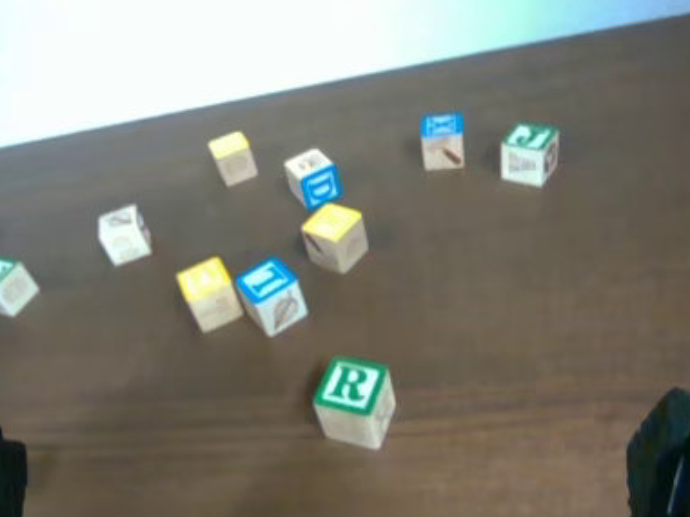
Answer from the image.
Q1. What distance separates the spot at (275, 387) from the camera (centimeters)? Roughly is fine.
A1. 34

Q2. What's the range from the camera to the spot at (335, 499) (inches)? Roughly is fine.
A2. 11

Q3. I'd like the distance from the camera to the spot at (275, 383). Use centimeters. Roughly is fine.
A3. 34

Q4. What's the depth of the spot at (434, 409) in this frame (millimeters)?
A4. 311

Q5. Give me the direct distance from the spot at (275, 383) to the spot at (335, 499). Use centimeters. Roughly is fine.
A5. 8

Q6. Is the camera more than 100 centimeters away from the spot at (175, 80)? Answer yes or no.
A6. No.

